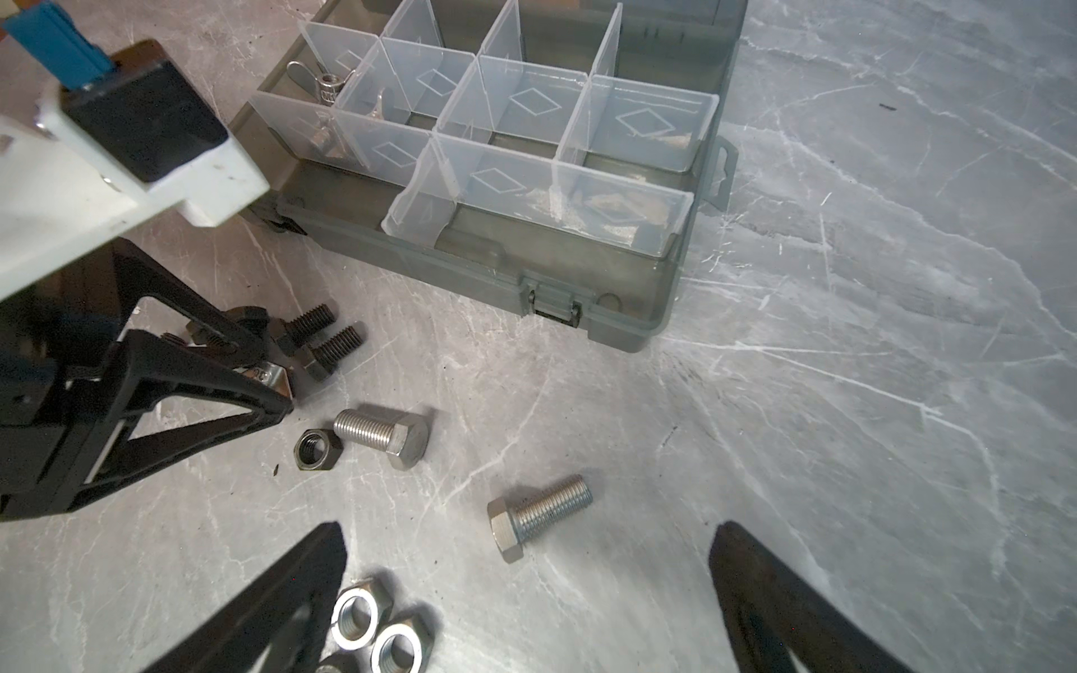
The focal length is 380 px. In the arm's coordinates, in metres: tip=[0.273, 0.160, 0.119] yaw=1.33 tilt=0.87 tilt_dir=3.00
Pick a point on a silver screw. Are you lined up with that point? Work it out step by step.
Silver screw: at (539, 511)
Going straight down, the gripper lands at: (546, 519)
Offset right in the picture ≈ -0.003 m
Offset up in the picture ≈ 0.003 m
Picture right, in the arm's axes = (cos(yaw), sin(yaw)) = (cos(1.33), sin(1.33)) = (0.238, 0.971)
Picture up, in the arm's axes = (-sin(yaw), cos(yaw)) = (-0.971, 0.238)
Move = offset right × picture right + offset up × picture up = -0.003 × (0.238, 0.971) + 0.003 × (-0.971, 0.238) = (-0.004, -0.002) m
Target = tip + move = (0.273, 0.160) + (-0.004, -0.002) = (0.269, 0.158) m
Distance to move = √((-0.004)² + (-0.002)²) = 0.004 m
Lined up (within 0.02 m)? 0.004 < 0.02, so yes
